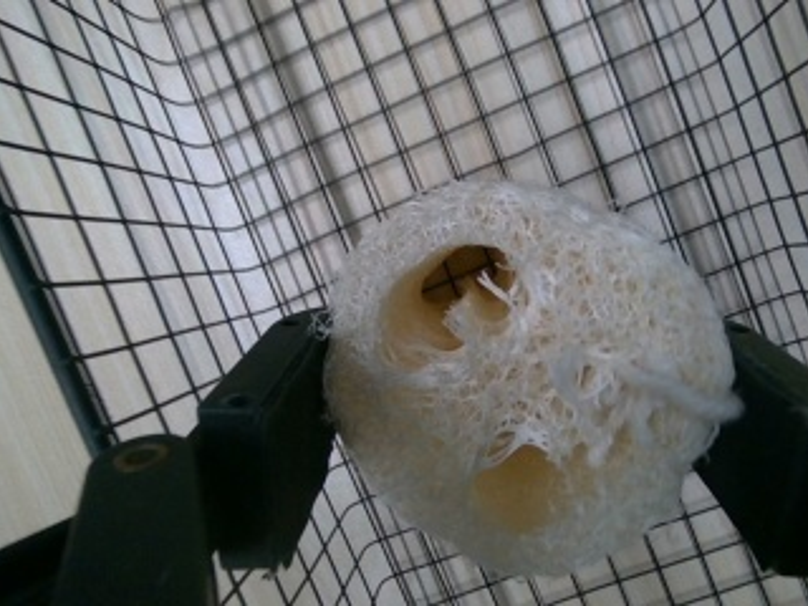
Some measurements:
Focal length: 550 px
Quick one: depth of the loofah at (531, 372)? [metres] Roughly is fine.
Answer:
0.07 metres
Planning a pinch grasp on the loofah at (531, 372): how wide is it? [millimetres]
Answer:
53 millimetres
